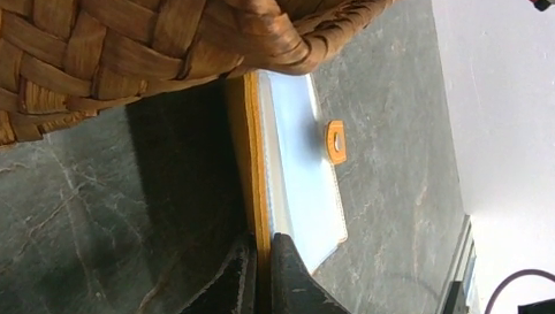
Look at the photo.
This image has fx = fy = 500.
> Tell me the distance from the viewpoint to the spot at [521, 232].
29.9 inches
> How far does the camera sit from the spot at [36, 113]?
3.8 inches
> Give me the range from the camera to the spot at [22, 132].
4.1 inches
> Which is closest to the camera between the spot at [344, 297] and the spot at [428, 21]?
The spot at [344, 297]
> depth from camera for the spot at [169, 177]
6.5 inches
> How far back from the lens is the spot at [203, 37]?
3.1 inches
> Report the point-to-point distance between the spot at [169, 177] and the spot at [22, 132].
2.6 inches
